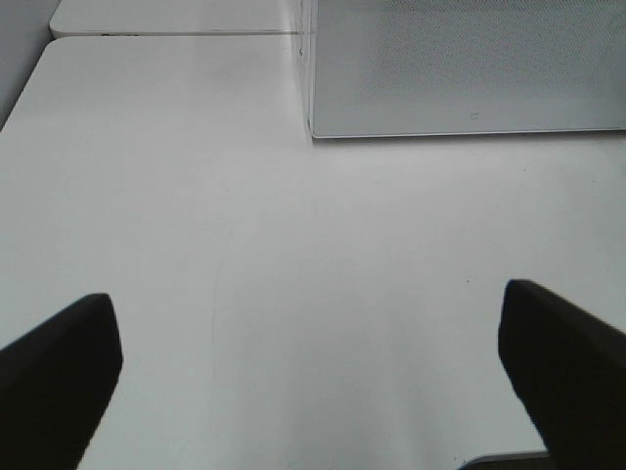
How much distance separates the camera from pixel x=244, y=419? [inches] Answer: 13.8 inches
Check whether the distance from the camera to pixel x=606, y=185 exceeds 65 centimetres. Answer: No
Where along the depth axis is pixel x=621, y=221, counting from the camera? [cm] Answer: 48.1 centimetres
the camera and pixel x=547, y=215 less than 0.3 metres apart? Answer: No
